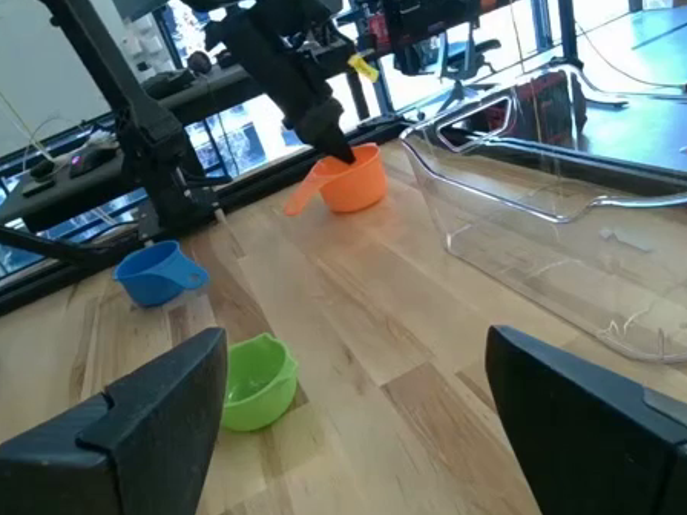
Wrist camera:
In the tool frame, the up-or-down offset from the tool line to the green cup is 14.1 centimeters down.
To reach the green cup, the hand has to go left.
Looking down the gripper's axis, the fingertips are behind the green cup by 21.4 centimeters.
